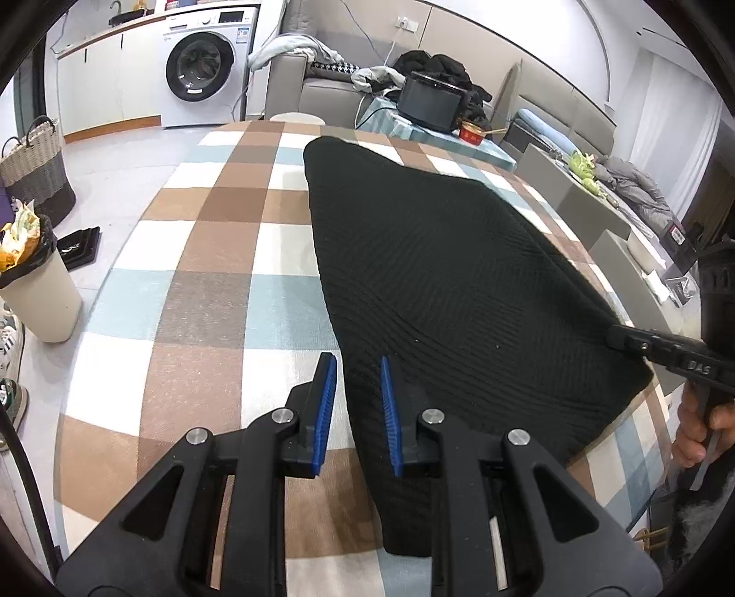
Operator: From the camera, how far is the washing machine at (201, 69)? No need to be exact. Use a full sentence.
Robot: The distance from the camera to the washing machine at (201, 69) is 4 ft.
Operator: Camera distance of the black box at (432, 104)? No need to be exact. Use a full sentence.
Robot: The black box at (432, 104) appears at a camera distance of 3 ft.
Operator: What's farther from the viewpoint: point (285, 84) or the checked tablecloth at (206, 299)? Use a full sentence.
Robot: As for point (285, 84) and the checked tablecloth at (206, 299), the farther away is point (285, 84).
Operator: In three-dimensional space, how far apart are the black ribbed garment at (437, 275) and the black box at (432, 104)? No need to be exact. Use a full sentence.
Robot: A string stretched from the black ribbed garment at (437, 275) to the black box at (432, 104) would measure 4 ft.
